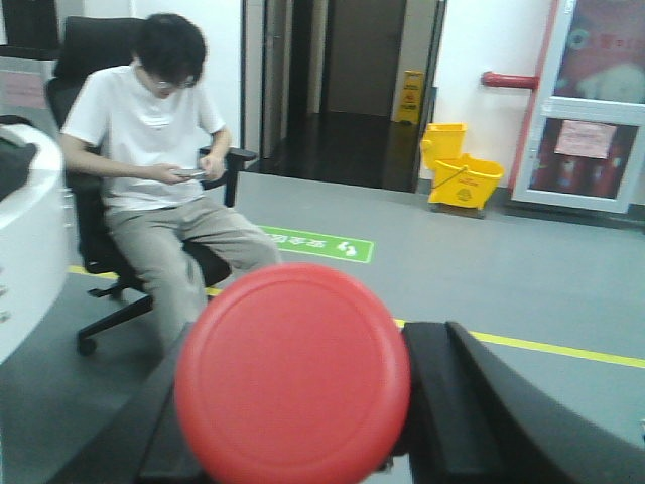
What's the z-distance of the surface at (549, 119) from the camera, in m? 3.08 m
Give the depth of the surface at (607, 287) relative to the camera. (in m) 2.51 m
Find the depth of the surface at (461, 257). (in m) 2.72 m
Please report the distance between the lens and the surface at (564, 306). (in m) 2.32 m
